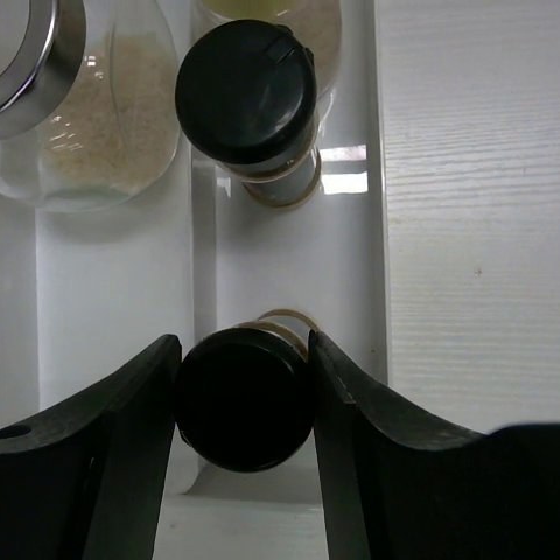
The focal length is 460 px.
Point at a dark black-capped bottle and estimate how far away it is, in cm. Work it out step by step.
Pixel: (247, 98)
Endpoints: (179, 117), (315, 111)
Size in pixels = sqrt((315 - 179)**2 + (117 - 111)**2) = 136 px
Actual size ~ 3.8 cm
Distance = focal length * actual size / size in pixels = 460 * 3.8 / 136 = 12.9 cm
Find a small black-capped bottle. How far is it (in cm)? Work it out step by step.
Pixel: (242, 408)
Endpoints: (174, 388), (311, 393)
Size in pixels = sqrt((311 - 174)**2 + (393 - 388)**2) = 137 px
Actual size ~ 3.8 cm
Distance = focal length * actual size / size in pixels = 460 * 3.8 / 137 = 12.8 cm
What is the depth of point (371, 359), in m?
0.225
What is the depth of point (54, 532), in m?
0.062
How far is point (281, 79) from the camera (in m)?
0.125
